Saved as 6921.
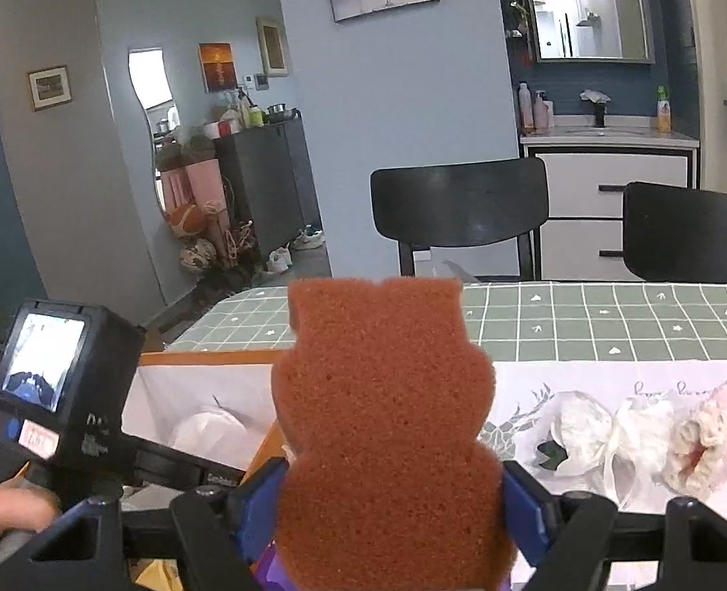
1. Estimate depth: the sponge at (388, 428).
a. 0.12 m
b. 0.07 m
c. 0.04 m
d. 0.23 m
a
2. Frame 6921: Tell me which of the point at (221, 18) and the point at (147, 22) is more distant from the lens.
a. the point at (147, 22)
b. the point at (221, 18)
b
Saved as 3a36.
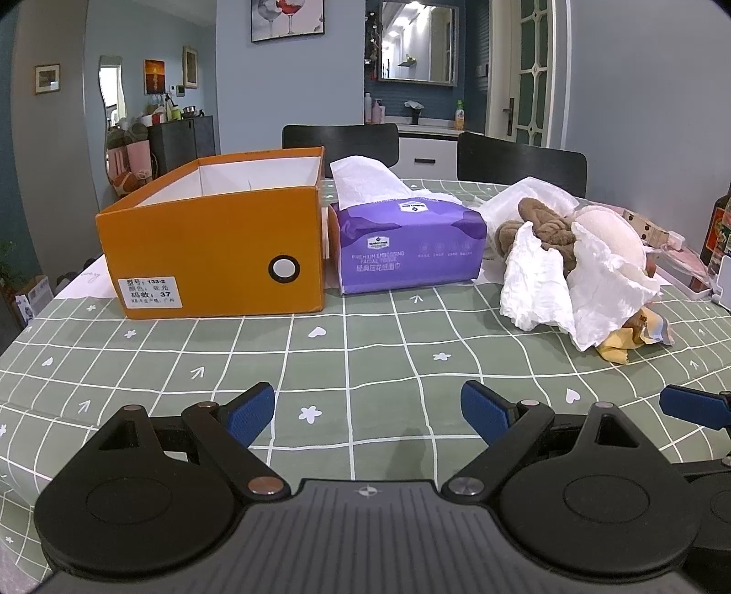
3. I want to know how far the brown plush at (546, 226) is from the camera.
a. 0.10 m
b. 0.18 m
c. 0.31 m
c
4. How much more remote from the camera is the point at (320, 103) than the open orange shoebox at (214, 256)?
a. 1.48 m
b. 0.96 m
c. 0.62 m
a
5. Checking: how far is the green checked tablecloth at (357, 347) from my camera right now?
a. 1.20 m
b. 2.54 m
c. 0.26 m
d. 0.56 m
c
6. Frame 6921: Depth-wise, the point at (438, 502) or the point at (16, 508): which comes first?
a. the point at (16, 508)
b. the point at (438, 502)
b
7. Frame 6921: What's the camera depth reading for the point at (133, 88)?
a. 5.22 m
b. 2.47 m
b
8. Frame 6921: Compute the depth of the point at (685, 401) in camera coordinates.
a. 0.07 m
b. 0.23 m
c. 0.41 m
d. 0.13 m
c
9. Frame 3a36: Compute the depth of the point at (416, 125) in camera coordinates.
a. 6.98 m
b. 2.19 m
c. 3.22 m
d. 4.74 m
b
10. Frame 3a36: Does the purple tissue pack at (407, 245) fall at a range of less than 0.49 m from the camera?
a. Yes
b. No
a
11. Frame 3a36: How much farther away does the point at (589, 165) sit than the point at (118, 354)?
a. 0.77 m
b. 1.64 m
a
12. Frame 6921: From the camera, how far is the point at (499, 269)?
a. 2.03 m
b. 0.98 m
a
